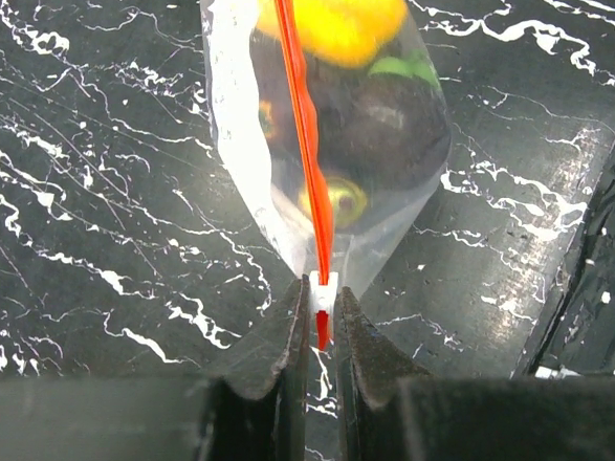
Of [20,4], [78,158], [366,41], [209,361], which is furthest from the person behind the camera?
[20,4]

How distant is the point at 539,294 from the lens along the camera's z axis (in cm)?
34.4

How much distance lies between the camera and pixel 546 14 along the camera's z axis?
1.194 feet

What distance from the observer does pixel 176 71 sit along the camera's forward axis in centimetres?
43.2

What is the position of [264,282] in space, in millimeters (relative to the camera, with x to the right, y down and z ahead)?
(-36, 45, 392)

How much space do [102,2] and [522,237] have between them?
45.4 cm

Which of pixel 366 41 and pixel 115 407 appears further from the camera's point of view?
pixel 366 41

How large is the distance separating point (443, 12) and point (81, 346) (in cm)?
44.0

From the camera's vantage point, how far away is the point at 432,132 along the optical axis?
232mm

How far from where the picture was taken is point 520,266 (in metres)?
0.349

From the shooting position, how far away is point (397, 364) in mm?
82

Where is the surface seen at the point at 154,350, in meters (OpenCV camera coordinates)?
(-0.135, 0.107, 0.407)

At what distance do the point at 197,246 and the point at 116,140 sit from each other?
0.133 m

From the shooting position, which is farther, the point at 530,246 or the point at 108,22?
the point at 108,22

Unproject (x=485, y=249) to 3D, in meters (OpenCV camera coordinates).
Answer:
(0.143, 0.016, 0.356)

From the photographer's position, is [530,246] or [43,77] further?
[43,77]

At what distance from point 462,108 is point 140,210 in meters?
0.299

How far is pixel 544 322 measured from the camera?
342mm

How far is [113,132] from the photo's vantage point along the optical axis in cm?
44.0

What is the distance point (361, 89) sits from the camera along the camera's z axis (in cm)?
21.4

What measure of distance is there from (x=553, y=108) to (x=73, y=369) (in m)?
0.476

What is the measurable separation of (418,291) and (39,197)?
370mm

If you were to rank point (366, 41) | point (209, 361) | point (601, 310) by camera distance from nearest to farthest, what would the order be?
point (366, 41), point (601, 310), point (209, 361)
